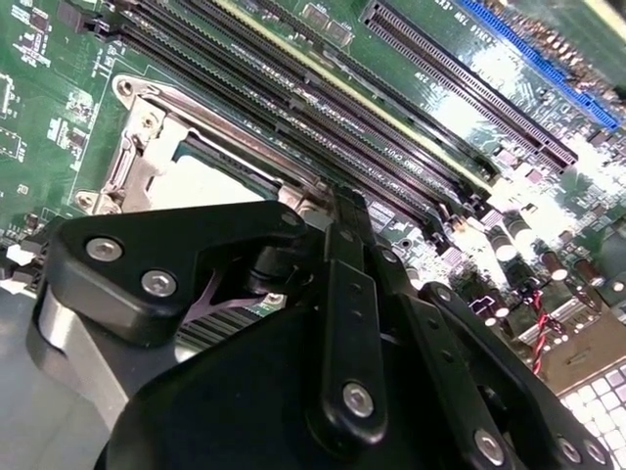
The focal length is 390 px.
I want to know how far the cpu seen at (201, 180) is from the camera.
The cpu seen at (201, 180) has a depth from the camera of 0.149 m.

Length of the straight line joining the point at (475, 271) and the cpu seen at (201, 180)?
Measured point to point, the point at (475, 271) and the cpu seen at (201, 180) are 0.126 m apart.

Which is the far one, the point at (483, 382) or the point at (526, 142)?
Between the point at (483, 382) and the point at (526, 142), the more distant from the lens is the point at (526, 142).

Out of the point at (595, 24) and the point at (271, 280), which is closer in?
Between the point at (595, 24) and the point at (271, 280), the one more in the foreground is the point at (595, 24).

Depth of the point at (331, 237) from the viewer?
The camera sees the point at (331, 237) at a depth of 0.116 m.

Which is at less depth: the point at (475, 271) or the point at (541, 446)?
In the comparison between the point at (475, 271) and the point at (541, 446), the closer to the camera is the point at (541, 446).

